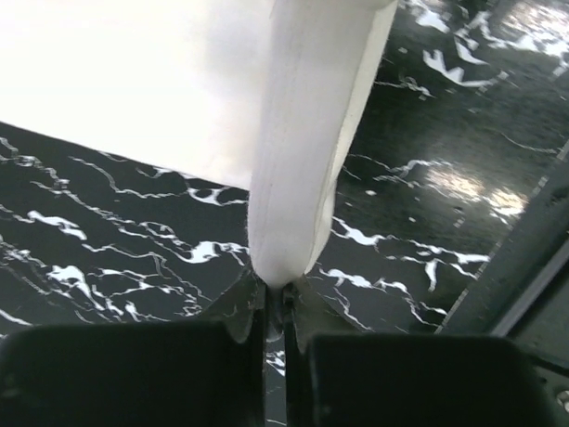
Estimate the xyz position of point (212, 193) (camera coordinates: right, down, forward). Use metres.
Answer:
(-0.049, -0.013, 0.244)

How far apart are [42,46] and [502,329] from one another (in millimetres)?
346

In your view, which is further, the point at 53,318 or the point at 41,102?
the point at 53,318

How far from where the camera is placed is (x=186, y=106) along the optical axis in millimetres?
210

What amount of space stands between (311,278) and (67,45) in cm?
21.0

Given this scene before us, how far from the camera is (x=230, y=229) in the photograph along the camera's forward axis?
253mm

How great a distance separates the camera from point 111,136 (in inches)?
9.43

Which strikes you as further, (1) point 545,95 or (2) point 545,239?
(2) point 545,239

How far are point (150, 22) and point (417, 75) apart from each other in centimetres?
14.3

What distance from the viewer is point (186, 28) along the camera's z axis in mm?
190

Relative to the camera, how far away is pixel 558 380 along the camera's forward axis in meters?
0.238

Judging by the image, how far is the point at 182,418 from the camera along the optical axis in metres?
0.030

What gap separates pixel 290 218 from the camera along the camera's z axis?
13.1 centimetres

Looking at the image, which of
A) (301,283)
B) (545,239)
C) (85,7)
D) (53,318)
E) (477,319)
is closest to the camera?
(301,283)

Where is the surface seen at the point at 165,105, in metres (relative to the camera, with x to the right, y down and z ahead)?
(-0.070, -0.064, 0.213)

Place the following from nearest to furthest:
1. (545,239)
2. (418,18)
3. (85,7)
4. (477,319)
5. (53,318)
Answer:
(418,18), (85,7), (545,239), (477,319), (53,318)

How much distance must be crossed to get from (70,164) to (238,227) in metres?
0.134

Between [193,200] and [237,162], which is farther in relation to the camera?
[193,200]

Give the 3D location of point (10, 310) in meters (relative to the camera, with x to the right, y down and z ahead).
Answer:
(-0.276, 0.098, 0.358)

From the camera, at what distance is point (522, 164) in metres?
0.191

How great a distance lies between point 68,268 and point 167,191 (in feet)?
0.451

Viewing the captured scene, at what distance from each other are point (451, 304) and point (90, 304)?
0.300 metres

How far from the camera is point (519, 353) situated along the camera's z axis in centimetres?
3.3
